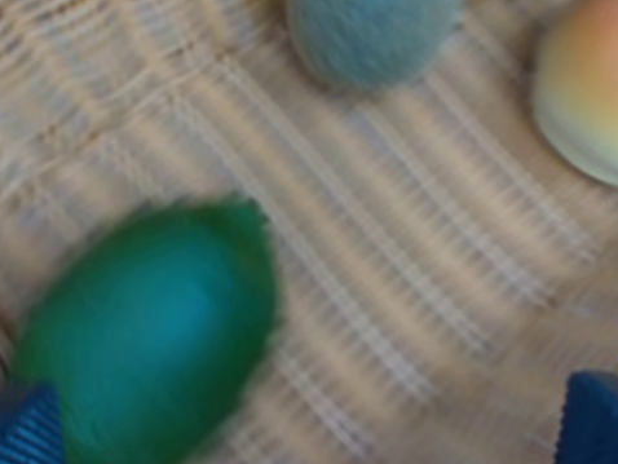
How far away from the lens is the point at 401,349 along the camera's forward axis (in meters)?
0.242

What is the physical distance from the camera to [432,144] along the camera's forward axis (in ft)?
0.878

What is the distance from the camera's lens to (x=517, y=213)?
0.264m

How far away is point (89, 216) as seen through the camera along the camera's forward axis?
241mm

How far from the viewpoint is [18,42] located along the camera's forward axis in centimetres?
21.9

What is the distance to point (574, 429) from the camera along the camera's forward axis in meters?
0.118

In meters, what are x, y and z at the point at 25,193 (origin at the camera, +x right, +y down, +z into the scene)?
(-0.087, -0.012, 0.239)

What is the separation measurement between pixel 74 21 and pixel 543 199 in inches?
6.34

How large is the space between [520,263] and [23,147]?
0.531 ft

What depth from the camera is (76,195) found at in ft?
0.794

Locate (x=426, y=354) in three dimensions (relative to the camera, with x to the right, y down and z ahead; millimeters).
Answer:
(36, 38, 243)

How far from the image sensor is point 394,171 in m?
0.262

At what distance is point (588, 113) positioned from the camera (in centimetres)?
24.7

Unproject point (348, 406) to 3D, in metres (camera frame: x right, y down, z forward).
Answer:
(0.012, 0.051, 0.234)

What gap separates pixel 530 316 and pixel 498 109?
73 millimetres

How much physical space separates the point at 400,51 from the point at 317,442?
118 millimetres

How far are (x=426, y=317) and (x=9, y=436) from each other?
16.3cm

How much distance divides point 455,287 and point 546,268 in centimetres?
3.2
